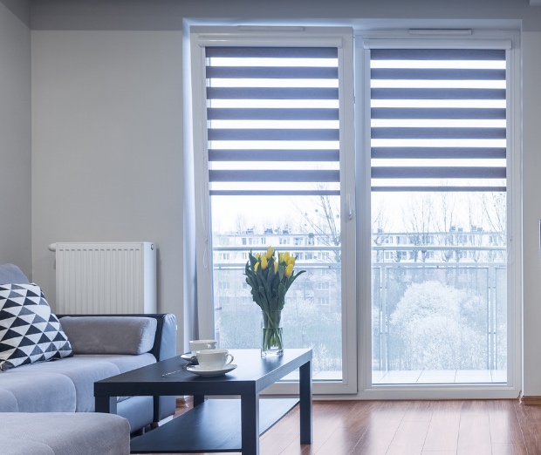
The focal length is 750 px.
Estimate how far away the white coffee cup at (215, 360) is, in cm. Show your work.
Edge pixels: (197, 360), (233, 357)
Actual size ≈ 13.3 cm
Size in pixels = √((233 − 197)² + (360 − 357)²) = 36 px
Distance = focal length × actual size ÷ size in pixels = 750 × 13.3 ÷ 36 = 277.1 cm
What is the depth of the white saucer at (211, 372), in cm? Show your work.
Edge pixels: (185, 369), (237, 367)
Actual size ≈ 18.7 cm
Size in pixels = √((237 − 185)² + (369 − 367)²) = 52 px
Distance = focal length × actual size ÷ size in pixels = 750 × 18.7 ÷ 52 = 269.7 cm
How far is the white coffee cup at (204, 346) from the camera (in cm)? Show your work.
Edge pixels: (189, 347), (217, 345)
Actual size ≈ 11.3 cm
Size in pixels = √((217 − 189)² + (347 − 345)²) = 28 px
Distance = focal length × actual size ÷ size in pixels = 750 × 11.3 ÷ 28 = 302.7 cm
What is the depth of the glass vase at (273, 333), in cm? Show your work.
Edge pixels: (272, 311), (272, 353)
Actual size ≈ 18.9 cm
Size in pixels = 353 − 311 = 42 px
Distance = focal length × actual size ÷ size in pixels = 750 × 18.9 ÷ 42 = 337.5 cm
